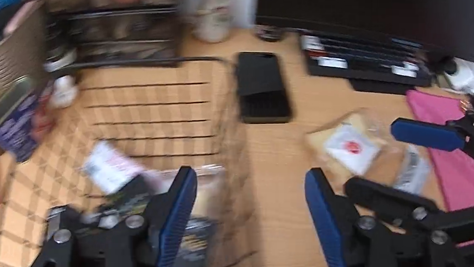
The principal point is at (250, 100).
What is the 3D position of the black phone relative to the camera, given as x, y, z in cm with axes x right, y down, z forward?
[2.1, -1.7, 39.3]
